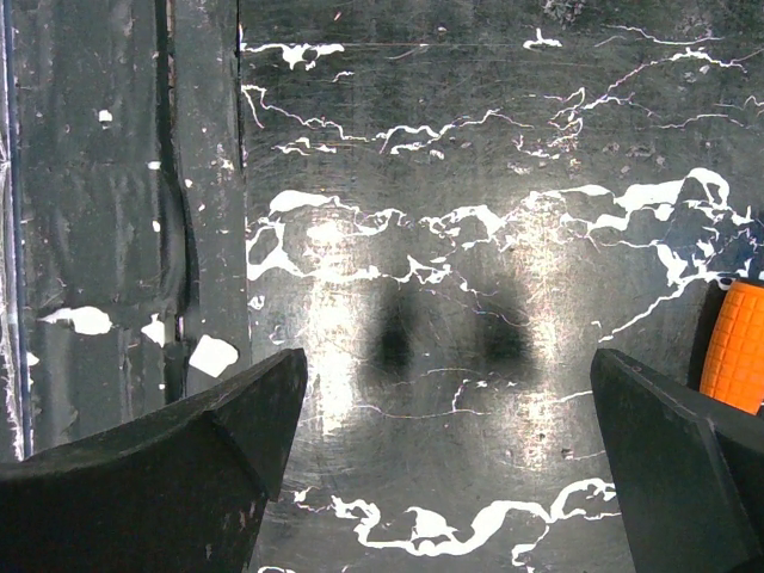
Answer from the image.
Operator: If the two vertical halves of the frame changed places, would the orange ridged cylinder at pixel (753, 321) be found to the left of the centre line?
A: no
B: yes
Robot: B
Operator: When listing objects in order starting from the image's right edge, does the orange ridged cylinder at pixel (753, 321) come after or before the gripper?
A: after
B: before
Robot: B
